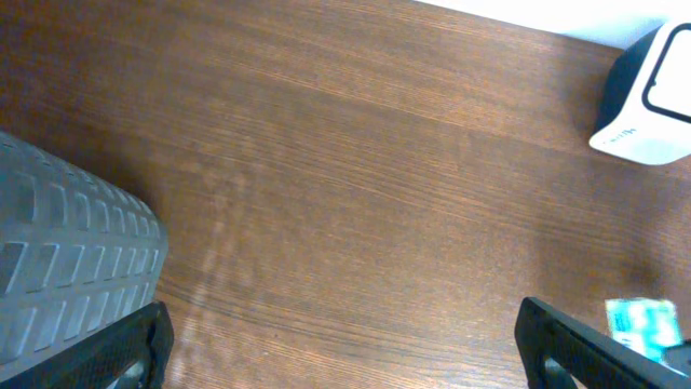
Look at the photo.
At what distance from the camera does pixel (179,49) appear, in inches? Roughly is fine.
17 in
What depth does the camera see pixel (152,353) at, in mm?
89 mm
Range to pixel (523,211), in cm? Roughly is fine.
39 cm
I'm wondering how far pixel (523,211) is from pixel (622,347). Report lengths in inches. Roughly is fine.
14 in
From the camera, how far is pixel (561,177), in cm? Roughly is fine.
40 cm
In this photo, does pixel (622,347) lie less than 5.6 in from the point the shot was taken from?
yes
